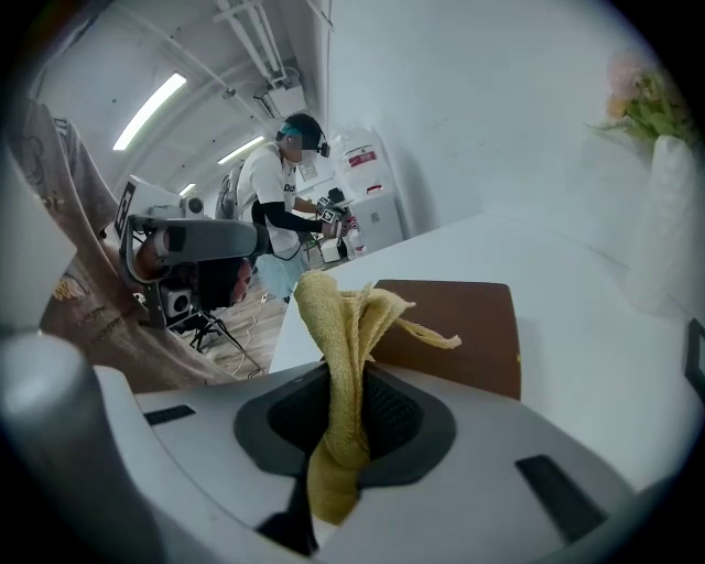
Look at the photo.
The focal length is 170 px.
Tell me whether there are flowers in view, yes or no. Yes, there are flowers.
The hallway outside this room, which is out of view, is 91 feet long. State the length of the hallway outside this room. The hallway outside this room is 91 feet long.
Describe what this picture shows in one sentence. A gripper holds a yellow cloth over a white table with a brown flat object on it, while people with handheld devices stand in the room behind and a white vase of flowers sits to the right.
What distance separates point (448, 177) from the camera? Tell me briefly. Looks like 510 mm.
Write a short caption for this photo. A wide-angle gripper view of a yellow cloth held above a white table.
